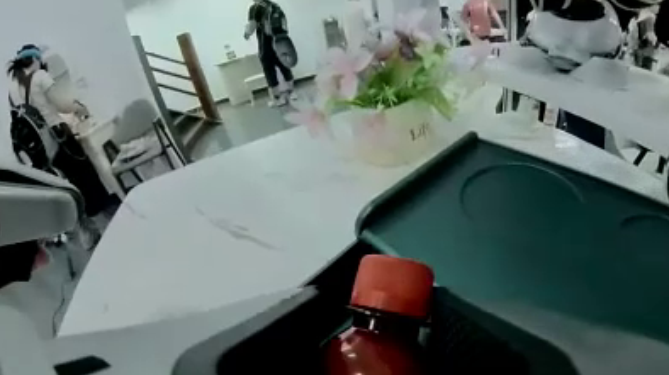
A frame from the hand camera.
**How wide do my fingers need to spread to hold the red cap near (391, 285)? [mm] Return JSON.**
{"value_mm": 20}

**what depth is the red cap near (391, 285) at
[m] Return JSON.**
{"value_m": 0.088}

